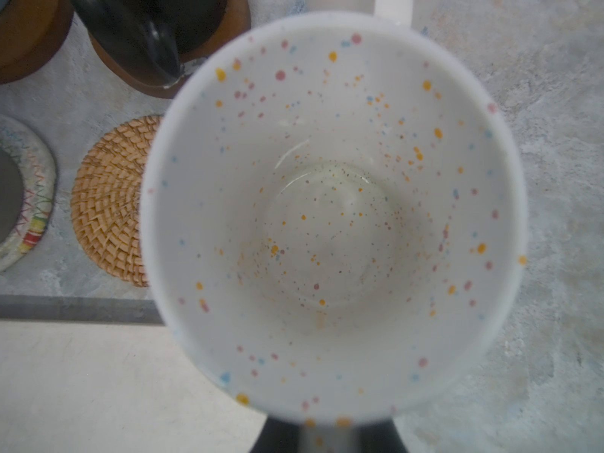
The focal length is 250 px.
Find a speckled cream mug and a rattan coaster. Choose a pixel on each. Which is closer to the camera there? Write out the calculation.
Speckled cream mug: pixel (332, 211), depth ≈ 14.2 cm
Rattan coaster: pixel (106, 191), depth ≈ 17.0 cm
Comparison: 14.2 < 17.0
Closer: speckled cream mug
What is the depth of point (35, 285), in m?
0.168
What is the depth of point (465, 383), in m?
0.169
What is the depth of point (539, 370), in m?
0.171
